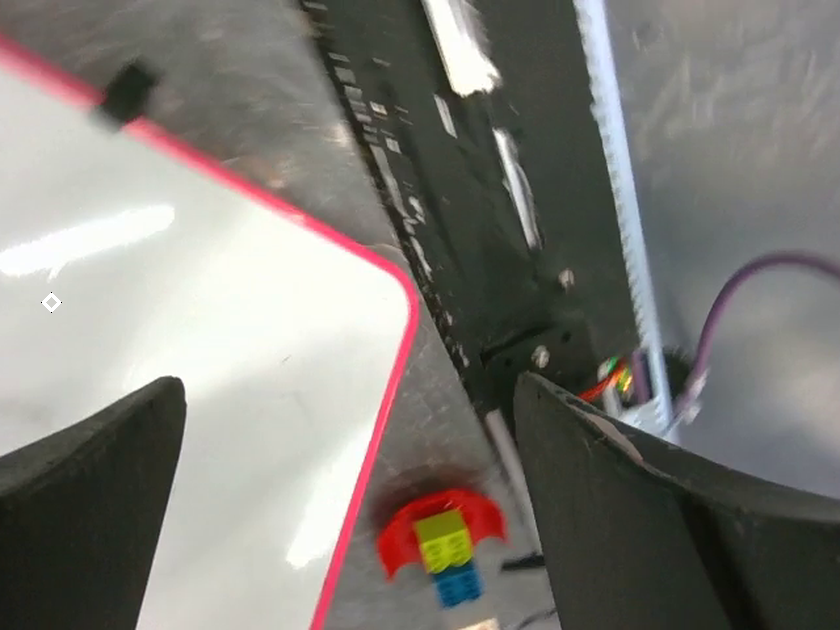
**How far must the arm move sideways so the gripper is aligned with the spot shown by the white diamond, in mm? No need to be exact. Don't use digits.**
one hundred twelve millimetres left

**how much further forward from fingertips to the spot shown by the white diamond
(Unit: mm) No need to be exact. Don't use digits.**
sixty-one millimetres

